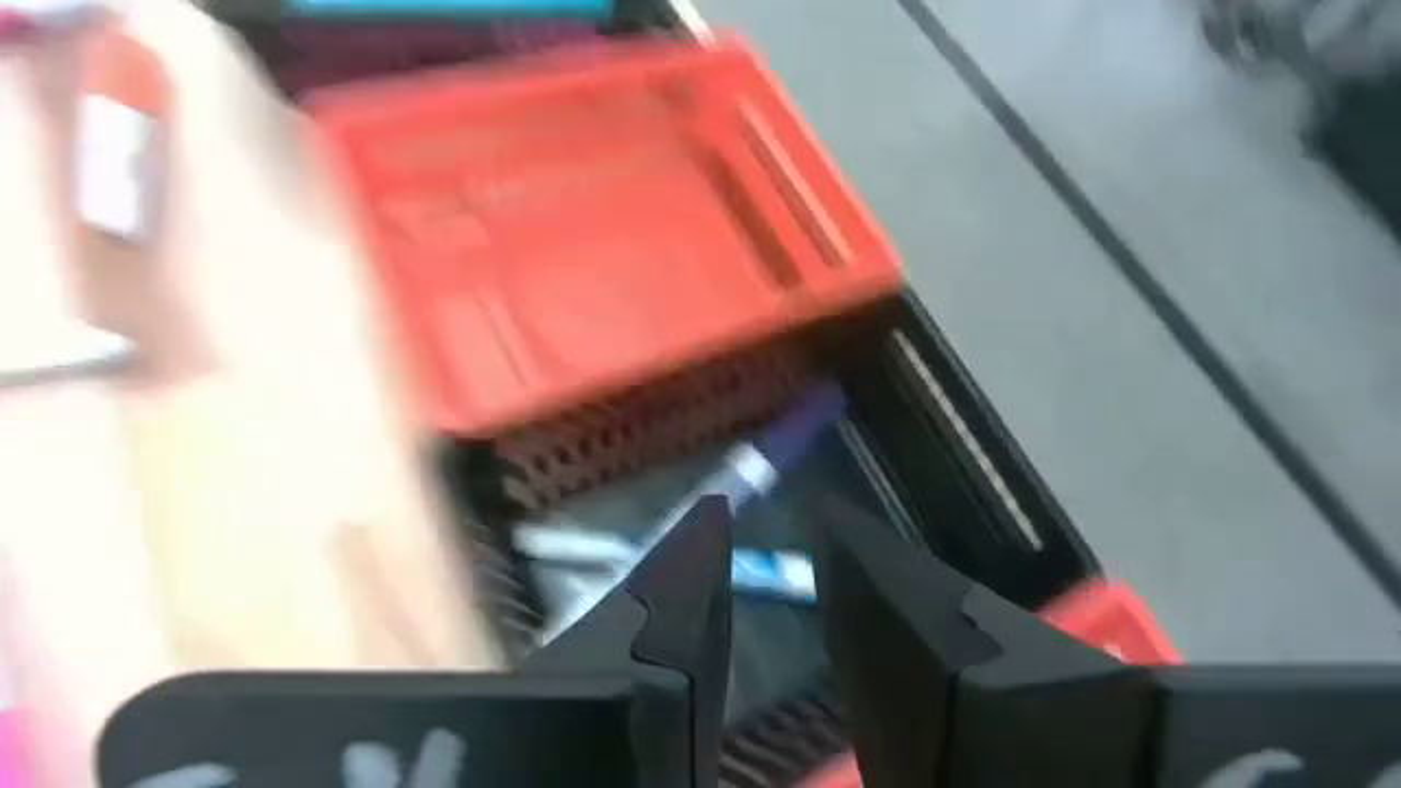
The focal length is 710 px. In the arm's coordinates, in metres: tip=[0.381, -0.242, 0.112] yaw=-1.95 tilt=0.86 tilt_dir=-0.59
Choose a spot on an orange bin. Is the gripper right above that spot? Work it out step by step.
Orange bin: pixel (616, 222)
Going straight down, the gripper lands at: (640, 636)
Offset right in the image ≈ -0.017 m
Offset up in the image ≈ 0.156 m
Image right, in the arm's axes = (cos(yaw), sin(yaw)) = (cos(-1.95), sin(-1.95)) = (-0.370, -0.929)
Image up, in the arm's axes = (-sin(yaw), cos(yaw)) = (0.929, -0.370)
Move = offset right × image right + offset up × image up = -0.017 × (-0.370, -0.929) + 0.156 × (0.929, -0.370) = (0.151, -0.042) m
Goal = tip + move = (0.381, -0.242) + (0.151, -0.042) = (0.532, -0.284) m
Length of the move = √(0.151² + (-0.042)²) = 0.157 m
Lined up (within 0.02 m)? 0.157 ≥ 0.02, so no
